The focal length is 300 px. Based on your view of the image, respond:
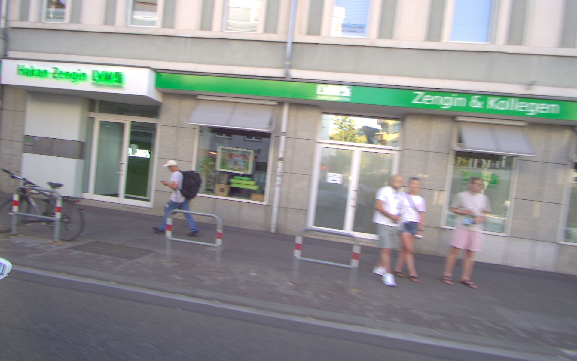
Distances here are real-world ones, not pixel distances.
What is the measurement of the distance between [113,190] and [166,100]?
167 inches

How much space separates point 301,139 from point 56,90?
6950mm

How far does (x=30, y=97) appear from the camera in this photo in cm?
876

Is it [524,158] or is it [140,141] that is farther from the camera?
[140,141]

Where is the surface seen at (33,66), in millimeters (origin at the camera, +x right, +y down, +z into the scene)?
(-6833, -3138, 7902)

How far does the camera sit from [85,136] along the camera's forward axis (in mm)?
8810

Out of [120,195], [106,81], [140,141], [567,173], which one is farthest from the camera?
[140,141]

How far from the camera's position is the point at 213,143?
1613 cm

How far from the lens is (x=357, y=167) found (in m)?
7.73

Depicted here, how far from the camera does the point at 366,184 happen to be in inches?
304

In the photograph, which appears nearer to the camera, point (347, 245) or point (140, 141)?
point (347, 245)

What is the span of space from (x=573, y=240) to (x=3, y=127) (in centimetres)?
1554

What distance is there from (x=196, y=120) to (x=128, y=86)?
78.1 inches

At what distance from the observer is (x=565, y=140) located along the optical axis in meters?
6.70

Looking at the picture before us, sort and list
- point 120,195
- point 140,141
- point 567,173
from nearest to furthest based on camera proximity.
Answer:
1. point 567,173
2. point 120,195
3. point 140,141

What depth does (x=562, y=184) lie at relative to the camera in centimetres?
675

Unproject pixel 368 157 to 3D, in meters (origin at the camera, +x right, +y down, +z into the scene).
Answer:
(2.05, -0.78, 7.72)

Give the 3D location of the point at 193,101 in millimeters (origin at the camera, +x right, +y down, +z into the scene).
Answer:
(-2604, -2263, 7988)

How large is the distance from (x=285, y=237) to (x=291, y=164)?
1.78m

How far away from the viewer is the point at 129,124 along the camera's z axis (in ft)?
28.3

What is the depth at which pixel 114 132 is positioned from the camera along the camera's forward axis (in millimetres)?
10060

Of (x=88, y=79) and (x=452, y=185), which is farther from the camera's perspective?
(x=88, y=79)

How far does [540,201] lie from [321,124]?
5374mm
